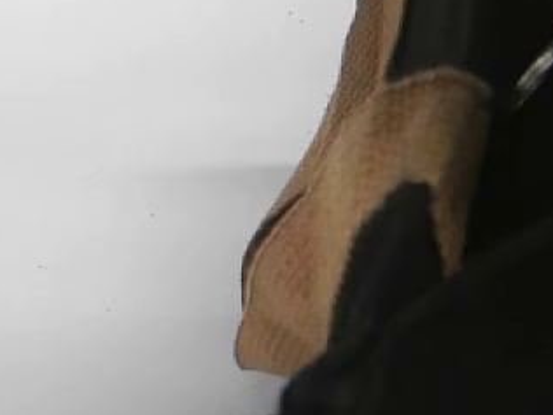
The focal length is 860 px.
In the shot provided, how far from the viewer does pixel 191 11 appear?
455 mm

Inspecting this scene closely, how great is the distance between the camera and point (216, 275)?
325 mm

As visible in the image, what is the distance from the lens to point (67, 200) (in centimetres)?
37.3

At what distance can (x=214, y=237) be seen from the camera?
1.115 ft

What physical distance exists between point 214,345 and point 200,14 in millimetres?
210

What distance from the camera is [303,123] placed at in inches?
14.76

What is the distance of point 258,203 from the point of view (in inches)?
13.63

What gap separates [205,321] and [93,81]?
0.556ft

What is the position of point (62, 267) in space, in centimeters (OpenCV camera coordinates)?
(-8.6, 2.4, 34.6)

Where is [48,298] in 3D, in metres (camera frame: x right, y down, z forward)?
(-0.088, 0.035, 0.335)

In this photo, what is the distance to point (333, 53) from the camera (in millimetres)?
404

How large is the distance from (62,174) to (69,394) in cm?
11.8

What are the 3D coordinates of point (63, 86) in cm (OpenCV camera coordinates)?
(-10.4, -5.9, 43.1)

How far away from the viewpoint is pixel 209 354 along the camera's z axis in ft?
0.984

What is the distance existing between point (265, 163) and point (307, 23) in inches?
3.81

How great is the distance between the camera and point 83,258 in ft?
1.138
